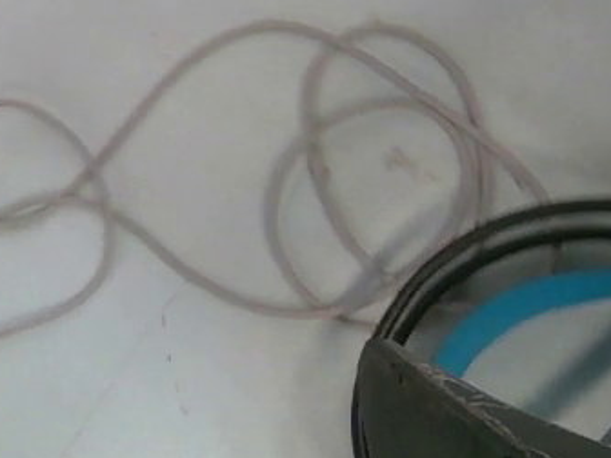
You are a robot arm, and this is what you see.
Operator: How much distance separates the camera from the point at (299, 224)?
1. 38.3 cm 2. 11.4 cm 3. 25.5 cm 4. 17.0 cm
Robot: 1.
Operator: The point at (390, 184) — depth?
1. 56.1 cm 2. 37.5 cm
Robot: 2.
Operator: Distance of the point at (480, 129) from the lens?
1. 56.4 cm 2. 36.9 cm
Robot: 2.
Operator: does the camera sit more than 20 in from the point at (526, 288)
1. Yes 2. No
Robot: 2.
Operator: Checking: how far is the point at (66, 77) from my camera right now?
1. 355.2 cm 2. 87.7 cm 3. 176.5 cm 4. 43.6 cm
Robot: 4.
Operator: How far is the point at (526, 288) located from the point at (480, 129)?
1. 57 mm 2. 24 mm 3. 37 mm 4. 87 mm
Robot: 4.
